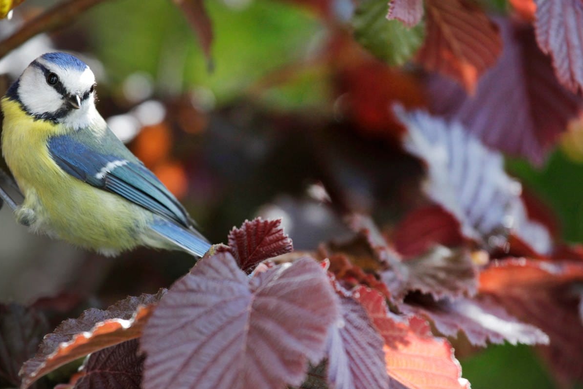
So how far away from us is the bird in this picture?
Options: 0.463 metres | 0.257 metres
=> 0.463 metres
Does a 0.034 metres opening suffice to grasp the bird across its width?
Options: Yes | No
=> No
